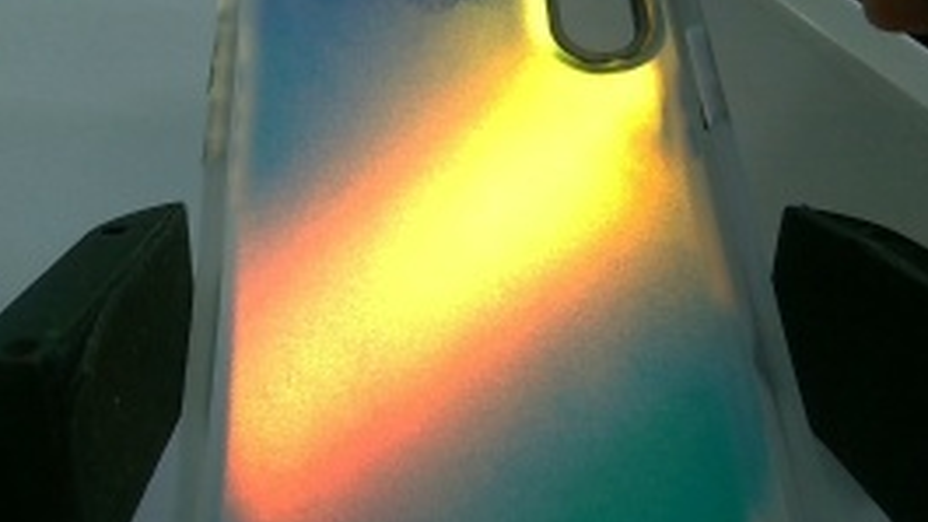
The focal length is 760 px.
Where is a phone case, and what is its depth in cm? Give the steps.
Pixel: (488, 415)
Edge pixels: (201, 262), (747, 262)
Size in pixels = 747 - 201 = 546 px
Physical size ≈ 6.1 cm
Depth = focal length × physical size / size in pixels = 760 × 6.1 / 546 = 8.5 cm
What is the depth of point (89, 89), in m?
0.216
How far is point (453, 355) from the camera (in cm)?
8.1
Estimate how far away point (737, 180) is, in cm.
8.9
